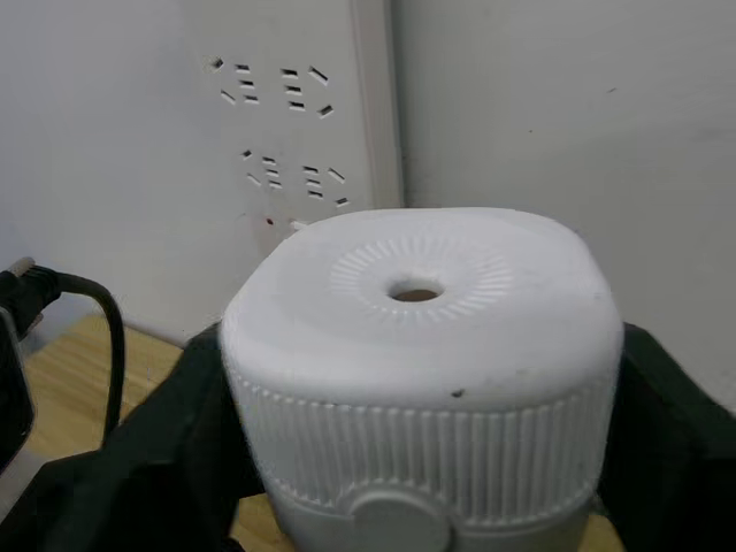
distance from camera to the surface at (298, 84) (inches)	6.8
distance from camera to the surface at (23, 513) (inches)	2.4
distance from camera to the surface at (570, 284) (inches)	2.7
distance from camera to the surface at (392, 242) (inches)	3.3
distance from camera to the surface at (265, 378) (inches)	2.3
